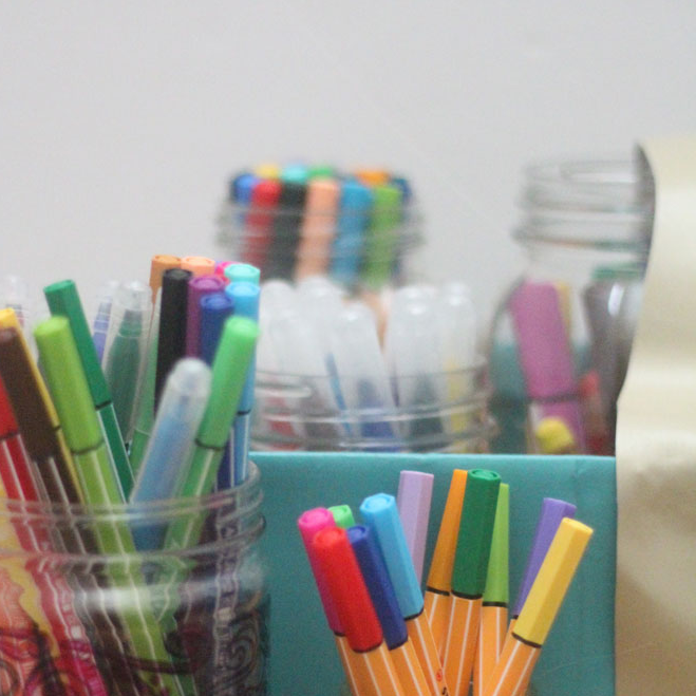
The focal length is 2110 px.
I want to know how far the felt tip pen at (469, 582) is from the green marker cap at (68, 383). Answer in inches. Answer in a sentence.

The real-world distance between the felt tip pen at (469, 582) and the green marker cap at (68, 383) is approximately 5 inches.

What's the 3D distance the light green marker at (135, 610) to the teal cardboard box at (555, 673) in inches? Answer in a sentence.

Going straight from the light green marker at (135, 610) to the teal cardboard box at (555, 673) covers 5 inches.

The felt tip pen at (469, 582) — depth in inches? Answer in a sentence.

In this image, the depth of the felt tip pen at (469, 582) is roughly 23 inches.

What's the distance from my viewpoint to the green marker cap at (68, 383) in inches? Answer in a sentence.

The z-distance from the camera to the green marker cap at (68, 383) is 21 inches.

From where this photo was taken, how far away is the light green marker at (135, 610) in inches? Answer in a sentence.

The photo places the light green marker at (135, 610) at a depth of 22 inches.

